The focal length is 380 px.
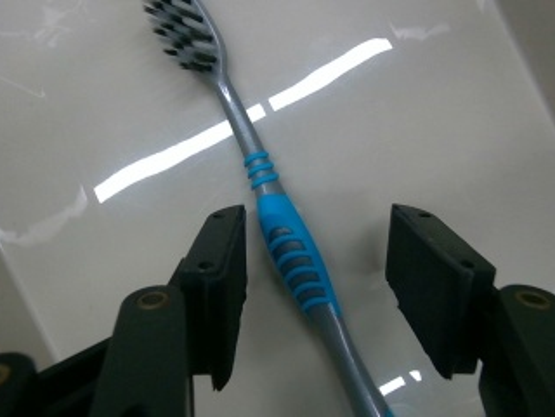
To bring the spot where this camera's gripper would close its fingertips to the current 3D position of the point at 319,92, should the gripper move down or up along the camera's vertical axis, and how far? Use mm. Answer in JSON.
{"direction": "up", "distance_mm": 43}

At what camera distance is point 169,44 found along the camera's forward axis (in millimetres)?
116

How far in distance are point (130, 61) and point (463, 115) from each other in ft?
0.347

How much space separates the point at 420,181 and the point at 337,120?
32 millimetres

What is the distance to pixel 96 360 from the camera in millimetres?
61

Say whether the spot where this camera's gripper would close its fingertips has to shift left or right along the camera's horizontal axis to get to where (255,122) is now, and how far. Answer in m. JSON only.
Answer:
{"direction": "left", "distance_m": 0.020}

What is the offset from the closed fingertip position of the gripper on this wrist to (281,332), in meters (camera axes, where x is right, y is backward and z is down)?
(-0.012, -0.005, 0.032)

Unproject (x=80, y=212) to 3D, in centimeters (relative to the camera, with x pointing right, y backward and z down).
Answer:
(-6.1, -11.7, 0.1)

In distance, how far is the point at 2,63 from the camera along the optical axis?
0.388ft

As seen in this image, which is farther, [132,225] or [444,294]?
[132,225]

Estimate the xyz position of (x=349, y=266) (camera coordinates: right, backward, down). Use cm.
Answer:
(2.2, -11.6, 1.8)

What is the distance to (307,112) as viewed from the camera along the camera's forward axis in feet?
0.383

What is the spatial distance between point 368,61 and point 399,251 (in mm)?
63

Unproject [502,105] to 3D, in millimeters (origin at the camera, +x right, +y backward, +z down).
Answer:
(71, -116, -33)

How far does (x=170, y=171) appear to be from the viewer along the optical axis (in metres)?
0.117

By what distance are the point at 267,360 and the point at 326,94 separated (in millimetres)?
85

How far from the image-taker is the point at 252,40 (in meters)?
0.117

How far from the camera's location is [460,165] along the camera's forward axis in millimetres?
116

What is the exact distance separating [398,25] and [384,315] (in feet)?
0.299

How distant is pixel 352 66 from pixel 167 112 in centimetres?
6.0

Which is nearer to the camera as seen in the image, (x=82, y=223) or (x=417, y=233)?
(x=417, y=233)

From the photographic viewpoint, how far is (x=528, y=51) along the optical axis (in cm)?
11.1

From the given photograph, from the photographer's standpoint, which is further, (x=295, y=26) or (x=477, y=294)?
(x=295, y=26)

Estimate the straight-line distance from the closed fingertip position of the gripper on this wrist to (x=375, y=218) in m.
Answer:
0.018

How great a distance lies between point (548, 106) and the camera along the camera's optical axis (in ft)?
0.372
